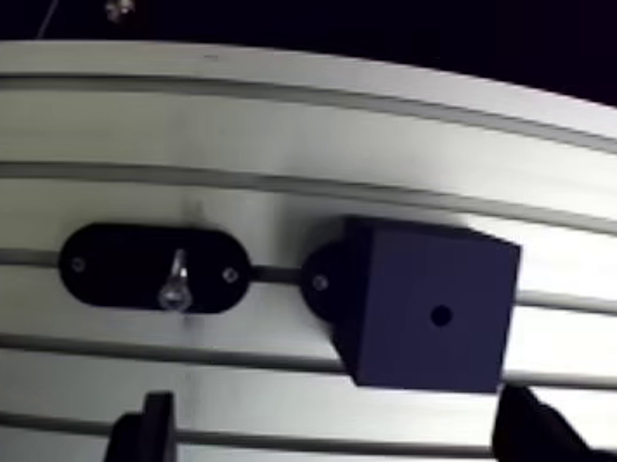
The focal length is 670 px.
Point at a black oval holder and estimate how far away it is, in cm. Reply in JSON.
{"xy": [118, 269], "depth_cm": 35.0}
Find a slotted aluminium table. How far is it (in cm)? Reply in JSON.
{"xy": [356, 106], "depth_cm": 34.9}
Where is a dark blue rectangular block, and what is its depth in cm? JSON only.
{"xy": [425, 308], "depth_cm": 29.8}
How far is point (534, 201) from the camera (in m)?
0.352
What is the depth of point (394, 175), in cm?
35.1
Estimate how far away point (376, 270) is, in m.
0.294
